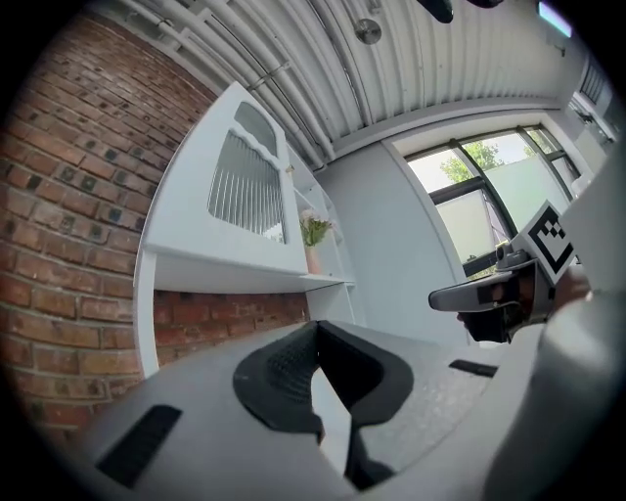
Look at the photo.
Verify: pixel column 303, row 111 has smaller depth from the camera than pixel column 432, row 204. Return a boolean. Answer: True
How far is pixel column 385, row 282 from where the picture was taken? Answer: 1149 millimeters.
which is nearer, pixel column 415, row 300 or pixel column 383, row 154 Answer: Pixel column 415, row 300.
